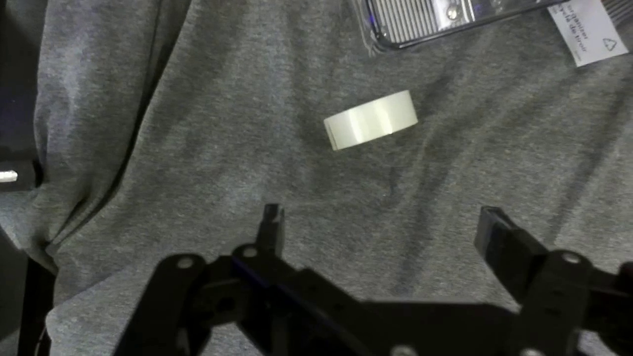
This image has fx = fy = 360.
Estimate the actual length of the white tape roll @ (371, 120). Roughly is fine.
Approx. 6 centimeters
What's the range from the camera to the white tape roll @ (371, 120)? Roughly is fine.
Approx. 21 centimeters
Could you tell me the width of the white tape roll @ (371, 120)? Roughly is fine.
Approx. 2 centimeters
